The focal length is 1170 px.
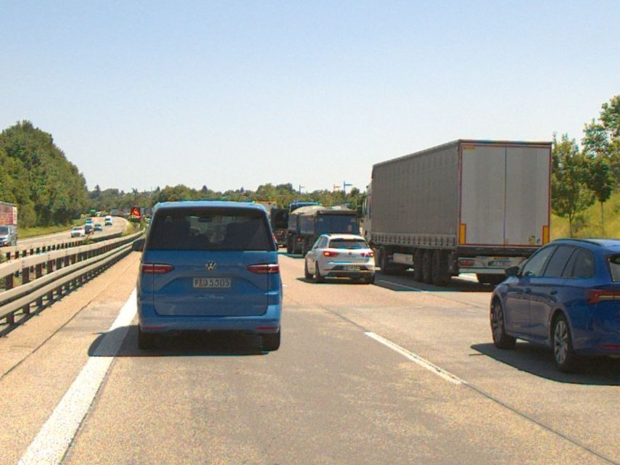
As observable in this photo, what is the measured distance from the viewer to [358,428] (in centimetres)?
921

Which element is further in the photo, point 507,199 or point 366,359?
point 507,199

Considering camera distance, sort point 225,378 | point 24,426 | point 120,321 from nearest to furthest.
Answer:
point 24,426
point 225,378
point 120,321

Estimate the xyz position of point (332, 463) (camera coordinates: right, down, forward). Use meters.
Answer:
(0.14, 1.45, 7.77)

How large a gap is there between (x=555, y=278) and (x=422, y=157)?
2297 cm

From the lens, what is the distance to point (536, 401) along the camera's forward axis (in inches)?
427

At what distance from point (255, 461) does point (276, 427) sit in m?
1.40

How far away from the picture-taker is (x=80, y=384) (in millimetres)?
11643

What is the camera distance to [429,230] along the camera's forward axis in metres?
32.3

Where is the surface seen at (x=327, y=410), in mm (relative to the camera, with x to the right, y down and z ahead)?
(143, 1462, 10112)

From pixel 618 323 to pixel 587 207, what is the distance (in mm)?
56769

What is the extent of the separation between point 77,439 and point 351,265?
25.9 m

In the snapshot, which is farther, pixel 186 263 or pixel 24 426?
pixel 186 263

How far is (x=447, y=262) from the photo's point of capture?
34.6m

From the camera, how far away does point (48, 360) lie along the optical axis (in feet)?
45.7

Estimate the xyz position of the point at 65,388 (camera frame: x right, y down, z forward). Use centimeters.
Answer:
(-241, 146, 1141)

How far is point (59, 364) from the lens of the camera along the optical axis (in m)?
13.5

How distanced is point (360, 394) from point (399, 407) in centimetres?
86

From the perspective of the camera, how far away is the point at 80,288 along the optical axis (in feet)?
97.1

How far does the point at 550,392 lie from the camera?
456 inches

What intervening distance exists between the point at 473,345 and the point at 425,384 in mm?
4255

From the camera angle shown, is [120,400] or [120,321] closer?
[120,400]

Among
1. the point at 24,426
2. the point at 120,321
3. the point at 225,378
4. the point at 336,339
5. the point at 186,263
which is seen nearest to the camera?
the point at 24,426
